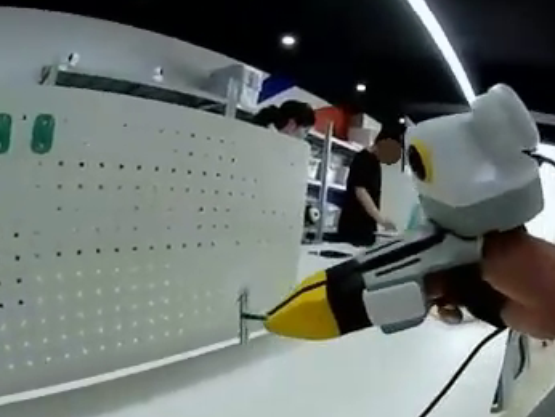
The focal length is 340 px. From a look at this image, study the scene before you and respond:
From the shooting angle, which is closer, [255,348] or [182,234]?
[182,234]

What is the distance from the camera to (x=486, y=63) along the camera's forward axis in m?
3.198

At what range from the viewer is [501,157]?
0.142 m

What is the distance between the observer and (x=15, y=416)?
244 millimetres

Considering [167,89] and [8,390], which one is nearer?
[8,390]

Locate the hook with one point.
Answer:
(244,315)

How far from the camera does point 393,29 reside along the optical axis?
10.273ft

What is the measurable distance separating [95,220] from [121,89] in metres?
2.348

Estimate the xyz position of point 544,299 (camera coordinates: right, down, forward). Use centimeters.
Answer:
(15.2, 4.1, 14.3)

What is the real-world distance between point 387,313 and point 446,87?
5.044 metres

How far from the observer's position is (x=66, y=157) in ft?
1.079

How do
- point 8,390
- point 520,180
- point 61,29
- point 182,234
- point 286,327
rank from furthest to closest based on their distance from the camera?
point 61,29 > point 182,234 > point 8,390 > point 286,327 > point 520,180

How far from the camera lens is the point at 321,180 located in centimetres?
386.3

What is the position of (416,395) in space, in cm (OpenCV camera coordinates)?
(21.2, 26.4, 41.5)

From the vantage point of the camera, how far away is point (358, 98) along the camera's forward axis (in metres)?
5.011

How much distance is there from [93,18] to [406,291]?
10.614 ft

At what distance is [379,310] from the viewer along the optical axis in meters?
0.162

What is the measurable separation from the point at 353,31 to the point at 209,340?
367.5 centimetres
